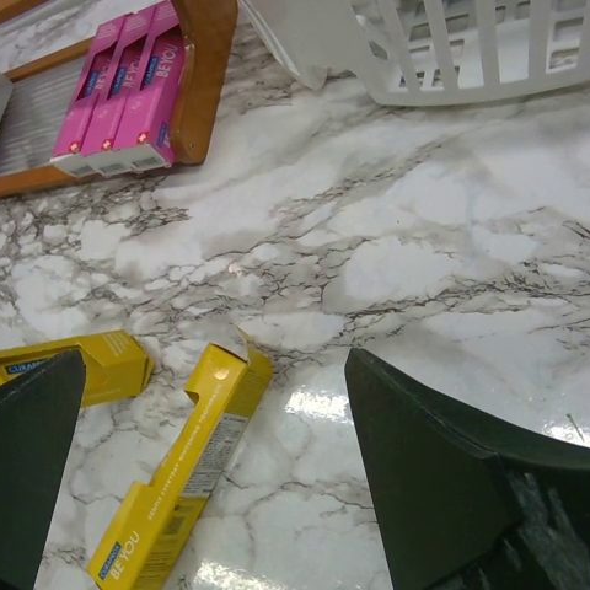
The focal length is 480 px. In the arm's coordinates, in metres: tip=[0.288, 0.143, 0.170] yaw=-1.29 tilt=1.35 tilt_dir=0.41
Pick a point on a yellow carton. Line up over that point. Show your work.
Yellow carton: pixel (148, 534)
Going straight down, the gripper lands at: (356, 435)
Gap right in the picture ≈ -0.117 m
Gap up in the picture ≈ -0.049 m
Picture right, in the arm's axes = (cos(yaw), sin(yaw)) = (cos(-1.29), sin(-1.29)) = (0.277, -0.961)
Picture up, in the arm's axes = (-sin(yaw), cos(yaw)) = (0.961, 0.277)
Move = gap right · picture right + gap up · picture up = -0.117 · (0.277, -0.961) + (-0.049) · (0.961, 0.277) = (-0.079, 0.099) m
Target = tip + move = (0.288, 0.143) + (-0.079, 0.099) = (0.209, 0.242) m
Length of the move = √((-0.079)² + 0.099²) = 0.127 m
Already lined up (within 0.02 m)? 0.127 ≥ 0.02, so no
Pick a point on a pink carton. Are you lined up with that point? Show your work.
Pink carton: pixel (65, 156)
Going straight down, the gripper lands at: (356, 435)
Gap right in the picture ≈ -0.203 m
Gap up in the picture ≈ 0.241 m
Picture right, in the arm's axes = (cos(yaw), sin(yaw)) = (cos(-1.29), sin(-1.29)) = (0.277, -0.961)
Picture up, in the arm's axes = (-sin(yaw), cos(yaw)) = (0.961, 0.277)
Move = gap right · picture right + gap up · picture up = -0.203 · (0.277, -0.961) + 0.241 · (0.961, 0.277) = (0.175, 0.262) m
Target = tip + move = (0.288, 0.143) + (0.175, 0.262) = (0.463, 0.405) m
Length of the move = √(0.175² + 0.262²) = 0.315 m
Lined up (within 0.02 m)? 0.315 ≥ 0.02, so no
